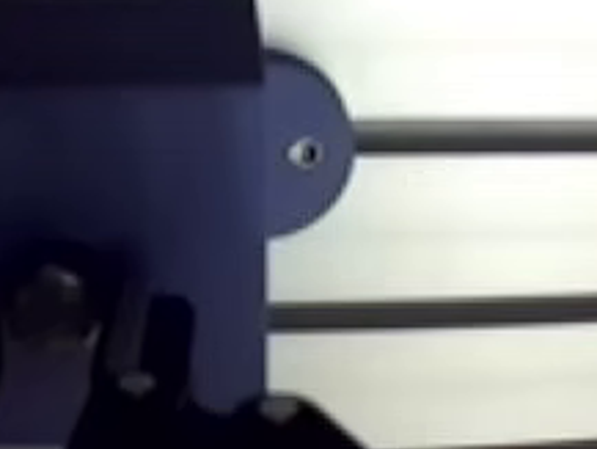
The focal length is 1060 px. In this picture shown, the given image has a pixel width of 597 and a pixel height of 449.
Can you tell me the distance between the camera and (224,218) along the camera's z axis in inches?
7.10

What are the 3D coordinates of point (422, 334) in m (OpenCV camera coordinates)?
(0.033, 0.029, 0.279)

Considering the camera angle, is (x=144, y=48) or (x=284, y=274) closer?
(x=144, y=48)

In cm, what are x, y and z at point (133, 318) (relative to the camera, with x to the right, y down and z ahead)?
(-2.6, 1.5, 16.3)

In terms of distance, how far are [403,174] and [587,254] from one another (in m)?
0.056

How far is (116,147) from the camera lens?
0.174m

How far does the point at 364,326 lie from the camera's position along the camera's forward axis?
278mm

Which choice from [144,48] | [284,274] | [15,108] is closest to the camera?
[15,108]

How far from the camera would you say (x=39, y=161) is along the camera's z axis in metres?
0.174

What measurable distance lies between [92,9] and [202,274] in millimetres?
68

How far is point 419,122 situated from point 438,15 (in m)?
0.030

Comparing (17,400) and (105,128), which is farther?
(17,400)

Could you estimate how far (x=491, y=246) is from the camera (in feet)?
0.877

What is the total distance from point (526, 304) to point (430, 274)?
0.032m

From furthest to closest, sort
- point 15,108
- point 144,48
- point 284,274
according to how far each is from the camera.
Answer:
point 284,274
point 144,48
point 15,108

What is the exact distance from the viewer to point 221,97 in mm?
172

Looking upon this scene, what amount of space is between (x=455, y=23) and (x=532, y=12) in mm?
19

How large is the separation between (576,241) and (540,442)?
70 millimetres

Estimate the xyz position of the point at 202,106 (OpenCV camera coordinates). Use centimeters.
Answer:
(-1.6, -1.9, 17.2)

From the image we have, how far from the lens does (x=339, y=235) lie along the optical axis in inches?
10.36

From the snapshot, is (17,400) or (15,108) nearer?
(15,108)

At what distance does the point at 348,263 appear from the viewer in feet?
0.874

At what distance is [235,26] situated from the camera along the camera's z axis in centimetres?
20.5
